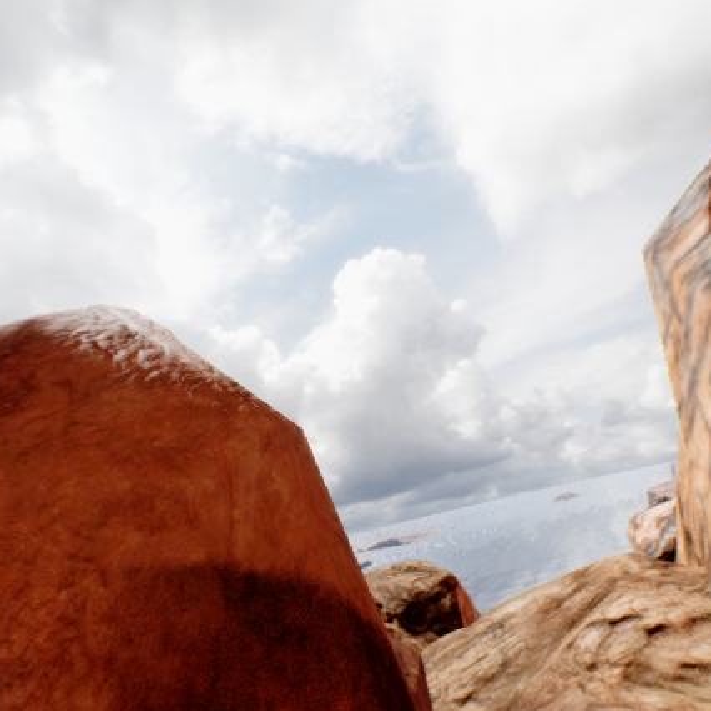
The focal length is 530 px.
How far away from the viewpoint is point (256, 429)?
201 centimetres

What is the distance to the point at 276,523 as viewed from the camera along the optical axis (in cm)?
175

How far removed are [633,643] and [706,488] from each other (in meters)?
5.71

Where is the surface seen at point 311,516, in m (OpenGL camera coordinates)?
(-0.16, -0.59, -1.85)

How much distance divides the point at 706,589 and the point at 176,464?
14.4 metres

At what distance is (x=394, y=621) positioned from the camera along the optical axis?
81.7 feet

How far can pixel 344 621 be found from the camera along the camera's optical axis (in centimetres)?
161

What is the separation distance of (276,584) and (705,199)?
10691mm

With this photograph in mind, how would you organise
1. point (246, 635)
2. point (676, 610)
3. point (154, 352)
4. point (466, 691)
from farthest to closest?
point (466, 691)
point (676, 610)
point (154, 352)
point (246, 635)

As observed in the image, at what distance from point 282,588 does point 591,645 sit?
1324cm

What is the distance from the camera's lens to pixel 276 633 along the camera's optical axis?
1.46m

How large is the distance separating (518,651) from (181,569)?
49.8ft

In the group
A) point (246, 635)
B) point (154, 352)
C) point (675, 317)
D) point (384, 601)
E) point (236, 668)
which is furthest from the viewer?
point (384, 601)

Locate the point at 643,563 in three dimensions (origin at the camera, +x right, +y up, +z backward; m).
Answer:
(8.13, -5.98, -14.85)

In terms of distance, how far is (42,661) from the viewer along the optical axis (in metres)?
1.32

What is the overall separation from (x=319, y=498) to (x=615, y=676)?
11.8 metres

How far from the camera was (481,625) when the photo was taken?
56.9 feet

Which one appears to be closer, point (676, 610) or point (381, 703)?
point (381, 703)

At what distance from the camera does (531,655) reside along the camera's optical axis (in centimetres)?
1327

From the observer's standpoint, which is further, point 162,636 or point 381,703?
point 381,703

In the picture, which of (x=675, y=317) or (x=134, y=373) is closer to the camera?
(x=134, y=373)

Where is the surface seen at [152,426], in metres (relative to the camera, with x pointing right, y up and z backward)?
(-0.76, -0.28, -1.95)

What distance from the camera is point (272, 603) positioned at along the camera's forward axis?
1.52 metres
